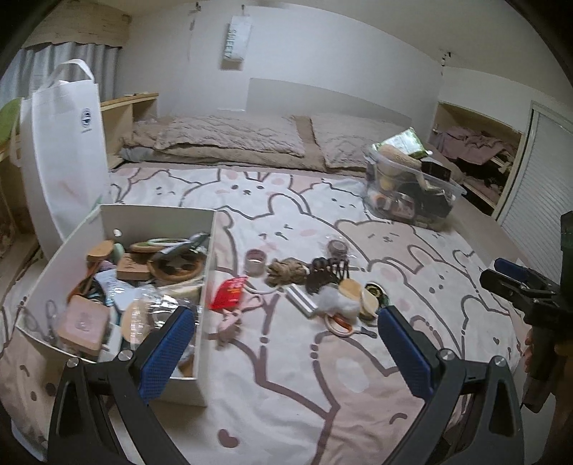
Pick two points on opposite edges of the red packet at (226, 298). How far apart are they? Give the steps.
Real span ≈ 7.3 cm
Opposite edges: (219, 313), (239, 276)
Apparent span = √((239 − 219)² + (313 − 276)²) = 42 px
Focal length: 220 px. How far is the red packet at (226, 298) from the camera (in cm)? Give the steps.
Depth = focal length × real span ÷ apparent span = 220 × 7.3 ÷ 42 = 38.2 cm
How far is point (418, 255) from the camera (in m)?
0.563
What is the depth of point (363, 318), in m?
0.374
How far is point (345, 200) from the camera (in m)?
0.760
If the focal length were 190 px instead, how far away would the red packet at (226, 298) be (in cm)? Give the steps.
Depth = focal length × real span ÷ apparent span = 190 × 7.3 ÷ 42 = 33.0 cm
